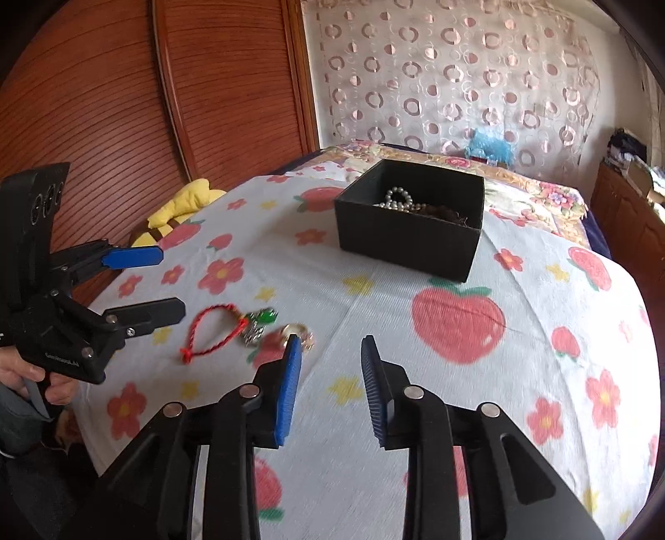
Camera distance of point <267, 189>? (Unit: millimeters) About 404 millimeters.
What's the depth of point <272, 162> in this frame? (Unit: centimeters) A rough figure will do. About 112 centimeters.
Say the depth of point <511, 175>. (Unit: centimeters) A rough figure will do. About 97 centimeters.
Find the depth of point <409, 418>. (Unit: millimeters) About 70 millimeters.
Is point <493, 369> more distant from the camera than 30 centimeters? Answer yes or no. No.
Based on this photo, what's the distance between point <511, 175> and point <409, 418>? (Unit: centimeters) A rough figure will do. About 139 centimeters.
